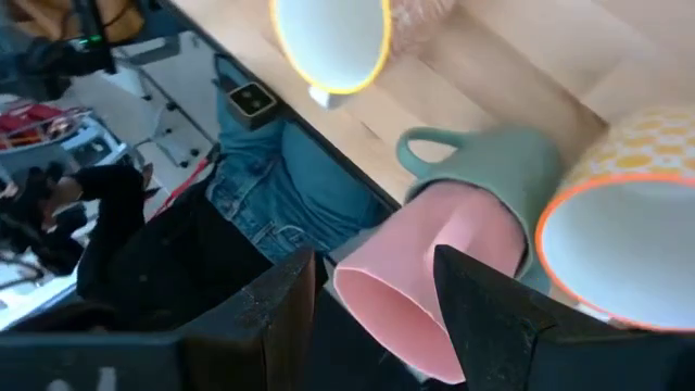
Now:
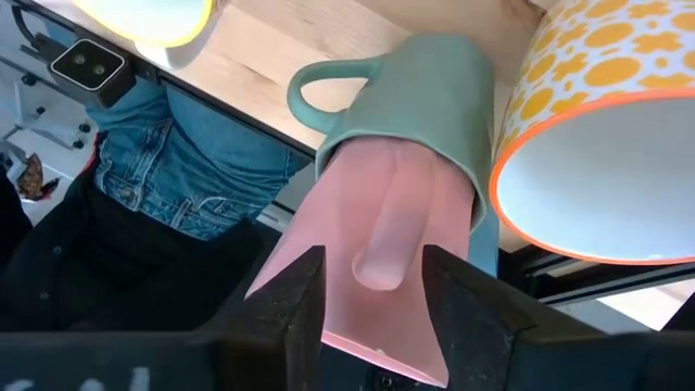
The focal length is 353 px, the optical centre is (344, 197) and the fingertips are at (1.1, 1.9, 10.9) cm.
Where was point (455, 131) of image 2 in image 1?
[519, 191]
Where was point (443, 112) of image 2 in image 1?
[511, 175]
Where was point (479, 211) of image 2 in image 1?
[527, 260]
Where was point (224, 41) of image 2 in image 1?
[354, 104]
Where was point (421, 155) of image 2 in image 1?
[488, 201]
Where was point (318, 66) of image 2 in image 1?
[424, 128]
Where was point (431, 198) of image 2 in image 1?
[487, 231]
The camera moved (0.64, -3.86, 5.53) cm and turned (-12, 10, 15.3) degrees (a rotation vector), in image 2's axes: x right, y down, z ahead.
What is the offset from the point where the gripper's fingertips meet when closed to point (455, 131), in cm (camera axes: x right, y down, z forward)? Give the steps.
In image 1: (519, 191)
Lens distortion: small
Corrected for the turn = (519, 191) rotated by (12, -10, -15.3) degrees = (436, 82)
Parallax in y = 82 - 131 = -49 px
Pixels from centre = 82 - 197 = -115 px
Depth = (focal length × move down - pixels from centre × move ahead) / parallax = (353 × (-3.86) - (-115) × 5.53) / (-49) = (-1362.58 - (-635.95)) / (-49) = -726.63 / (-49) = 14.8 cm
Right of the camera = (x - centre x) × depth / focal length = (455 - 344) × 14.8 / 353 = 4.7 cm
Down from the camera = (y - centre y) × depth / focal length = (131 - 197) × 14.8 / 353 = -2.8 cm
Offset = (right, down, depth) - fingertips = (4.7, -2.8, 14.8) - (1.1, 1.9, 10.9) = (3.6, -4.7, 3.9) cm
Between the fingers? no
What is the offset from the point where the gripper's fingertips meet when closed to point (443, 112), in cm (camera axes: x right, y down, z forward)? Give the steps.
In image 1: (511, 175)
Lens distortion: small
Corrected for the turn = (511, 175) rotated by (12, -10, -15.3) degrees = (426, 68)
Parallax in y = 68 - 112 = -44 px
Pixels from centre = 68 - 197 = -129 px
Depth = (focal length × move down - pixels from centre × move ahead) / parallax = (353 × (-3.86) - (-129) × 5.53) / (-44) = (-1362.58 - (-713.37)) / (-44) = -649.21 / (-44) = 14.8 cm
Right of the camera = (x - centre x) × depth / focal length = (443 - 344) × 14.8 / 353 = 4.2 cm
Down from the camera = (y - centre y) × depth / focal length = (112 - 197) × 14.8 / 353 = -3.6 cm
Offset = (right, down, depth) - fingertips = (4.2, -3.6, 14.8) - (1.1, 1.9, 10.9) = (3.1, -5.5, 3.9) cm
Between the fingers? no
